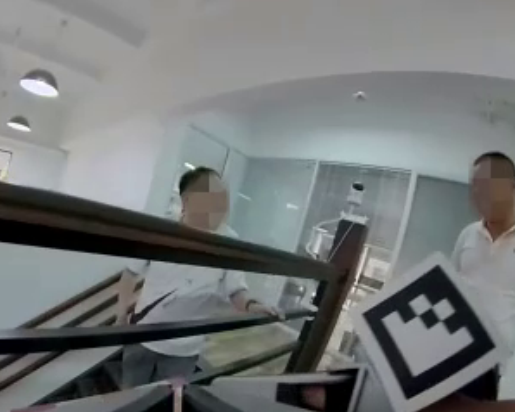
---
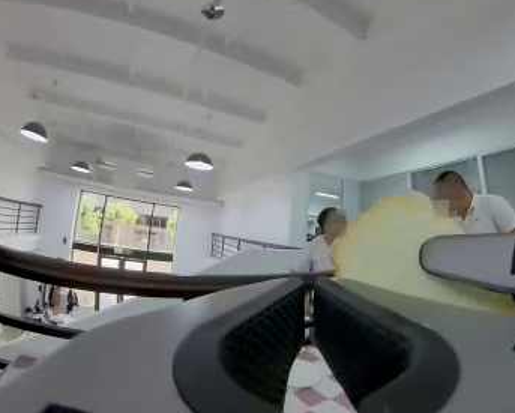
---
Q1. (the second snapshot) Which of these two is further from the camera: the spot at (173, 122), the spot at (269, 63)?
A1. the spot at (173, 122)

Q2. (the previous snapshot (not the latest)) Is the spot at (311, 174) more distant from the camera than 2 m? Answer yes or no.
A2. yes

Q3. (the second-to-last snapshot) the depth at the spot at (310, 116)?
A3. 3.99 m

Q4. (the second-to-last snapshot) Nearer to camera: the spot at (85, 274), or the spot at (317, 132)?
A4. the spot at (85, 274)

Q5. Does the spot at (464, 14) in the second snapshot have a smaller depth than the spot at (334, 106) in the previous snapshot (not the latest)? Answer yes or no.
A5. yes

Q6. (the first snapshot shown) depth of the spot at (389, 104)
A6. 3.35 m

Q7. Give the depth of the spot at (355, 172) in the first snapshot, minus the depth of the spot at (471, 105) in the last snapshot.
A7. 2.54 m

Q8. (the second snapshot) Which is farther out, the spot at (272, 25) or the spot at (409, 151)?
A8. the spot at (409, 151)

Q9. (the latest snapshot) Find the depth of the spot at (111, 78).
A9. 3.70 m

